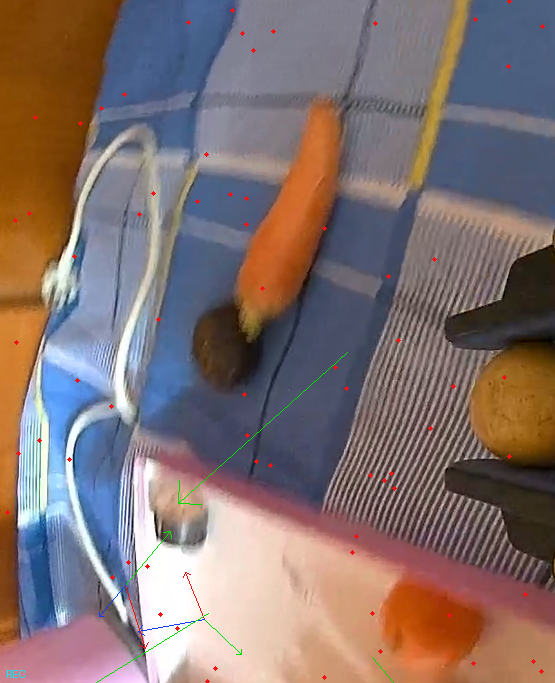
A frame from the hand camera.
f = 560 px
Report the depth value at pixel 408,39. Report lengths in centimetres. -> 21.2 centimeters or so.
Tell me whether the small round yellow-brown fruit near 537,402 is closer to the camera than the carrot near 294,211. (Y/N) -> Y
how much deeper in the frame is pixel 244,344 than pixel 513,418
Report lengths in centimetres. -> That's about 18.0 centimeters.
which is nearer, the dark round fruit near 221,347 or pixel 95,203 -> It looks like the dark round fruit near 221,347 is nearer.
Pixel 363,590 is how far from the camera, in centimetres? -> Looks like 22.9 centimeters.
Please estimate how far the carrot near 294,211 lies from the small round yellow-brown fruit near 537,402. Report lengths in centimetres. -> 16.7 centimeters or so.
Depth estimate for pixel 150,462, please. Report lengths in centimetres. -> The depth is 31.0 centimeters.
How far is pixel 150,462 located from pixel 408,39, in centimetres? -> Estimated: 25.7 centimeters.
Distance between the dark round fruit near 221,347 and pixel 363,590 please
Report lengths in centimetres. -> About 13.5 centimeters, straight-line.
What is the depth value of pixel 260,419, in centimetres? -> Pixel 260,419 sits about 28.2 centimeters away.
